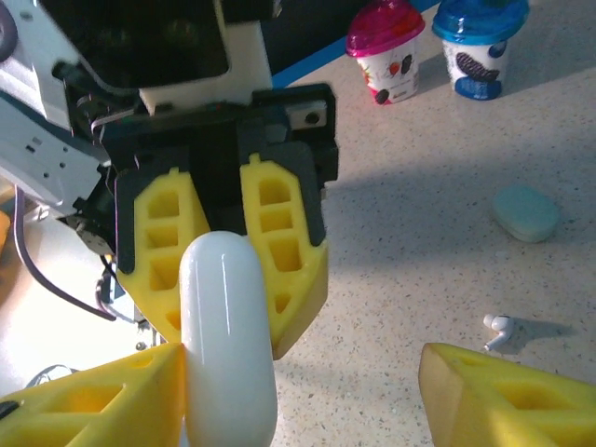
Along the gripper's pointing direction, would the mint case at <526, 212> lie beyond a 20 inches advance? No.
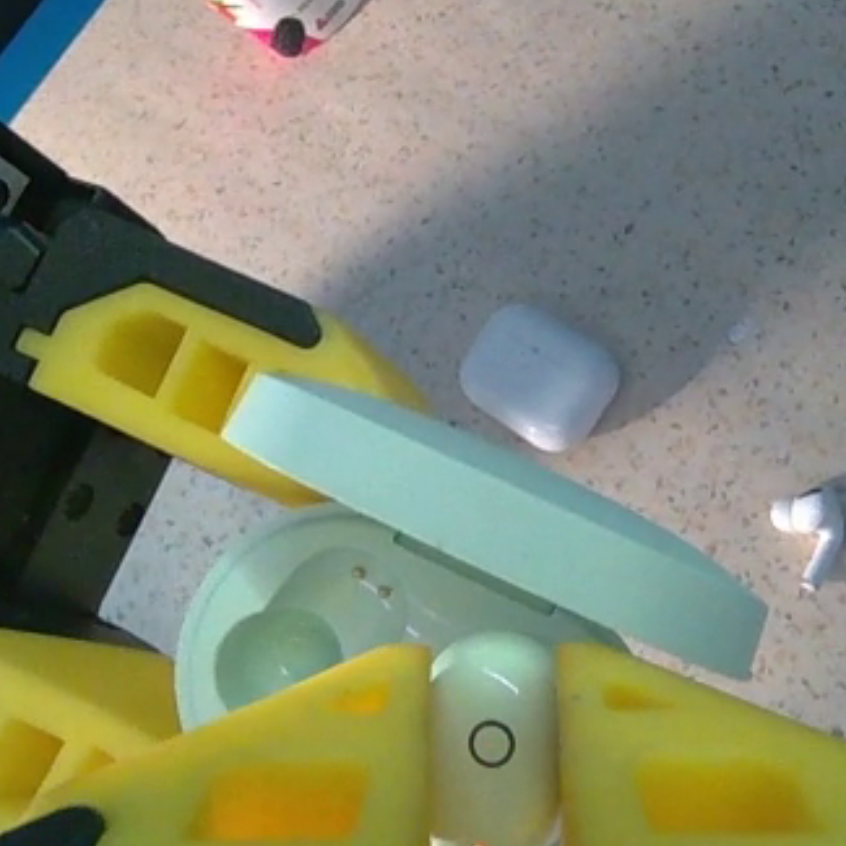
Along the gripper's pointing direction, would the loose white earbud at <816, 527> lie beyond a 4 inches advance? Yes.
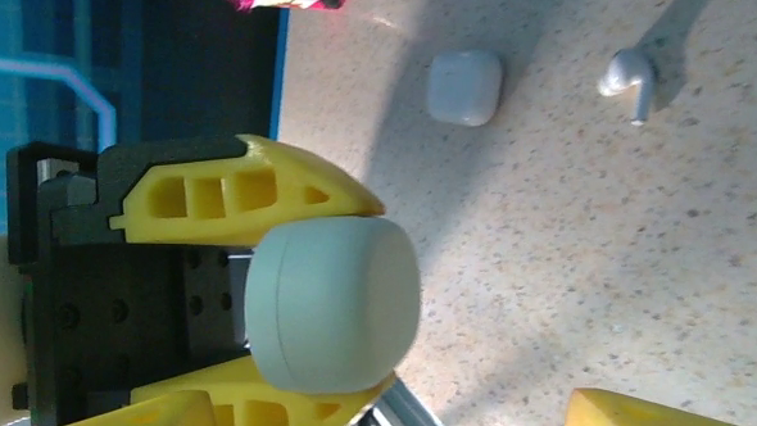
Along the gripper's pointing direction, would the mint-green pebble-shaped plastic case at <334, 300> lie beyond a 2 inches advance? No.
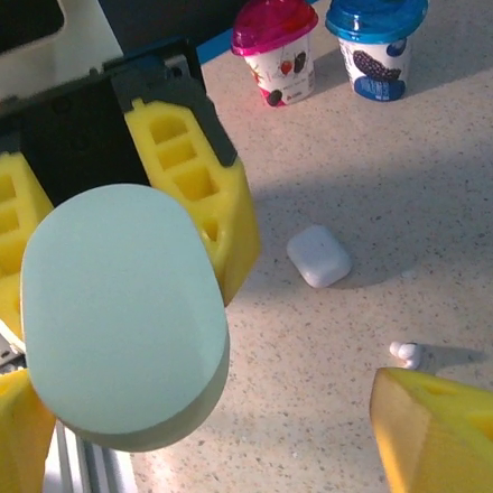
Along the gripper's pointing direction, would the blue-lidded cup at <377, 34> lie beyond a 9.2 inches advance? Yes.
